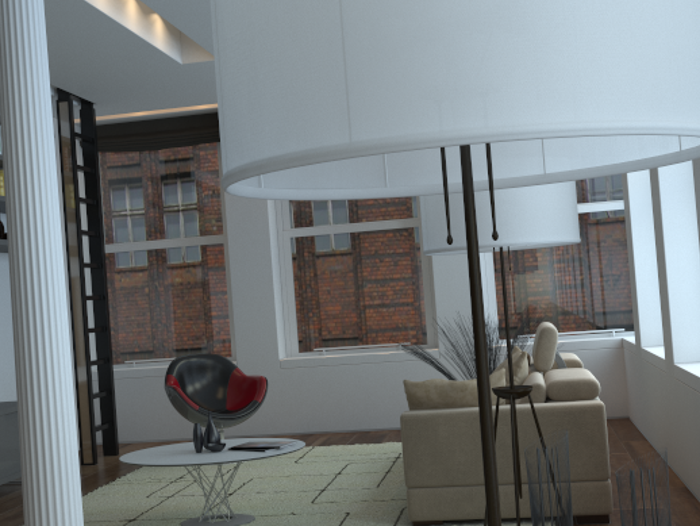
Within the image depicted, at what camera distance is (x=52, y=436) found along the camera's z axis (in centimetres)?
363

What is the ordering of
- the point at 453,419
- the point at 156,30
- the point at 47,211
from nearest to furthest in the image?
1. the point at 47,211
2. the point at 453,419
3. the point at 156,30

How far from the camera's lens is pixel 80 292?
953 cm

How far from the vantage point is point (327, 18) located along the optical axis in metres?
1.43

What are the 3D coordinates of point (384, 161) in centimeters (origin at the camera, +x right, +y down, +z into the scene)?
(6, -17, 205)

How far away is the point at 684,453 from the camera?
6.82 m

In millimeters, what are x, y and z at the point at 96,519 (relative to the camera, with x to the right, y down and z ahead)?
(-1460, 1481, 6823)

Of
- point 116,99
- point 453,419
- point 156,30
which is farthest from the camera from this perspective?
point 116,99

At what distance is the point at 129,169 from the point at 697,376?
21.9 ft

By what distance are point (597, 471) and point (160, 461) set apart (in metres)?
2.21

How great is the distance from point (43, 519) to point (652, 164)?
2.42 meters

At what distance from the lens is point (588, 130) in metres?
1.39

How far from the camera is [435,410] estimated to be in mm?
6115

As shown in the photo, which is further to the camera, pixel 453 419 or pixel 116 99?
pixel 116 99

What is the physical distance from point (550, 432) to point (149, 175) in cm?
631

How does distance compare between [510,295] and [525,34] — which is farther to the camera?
[510,295]

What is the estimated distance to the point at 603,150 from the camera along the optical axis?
197 cm

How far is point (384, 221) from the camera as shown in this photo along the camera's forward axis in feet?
36.1

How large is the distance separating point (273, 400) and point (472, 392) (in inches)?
191

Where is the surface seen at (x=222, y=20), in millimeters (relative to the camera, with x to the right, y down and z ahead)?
(-171, -324, 1597)

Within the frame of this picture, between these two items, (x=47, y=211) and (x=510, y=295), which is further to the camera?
(x=510, y=295)

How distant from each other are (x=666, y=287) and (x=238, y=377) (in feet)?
12.1

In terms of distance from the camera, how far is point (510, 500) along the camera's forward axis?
235 inches
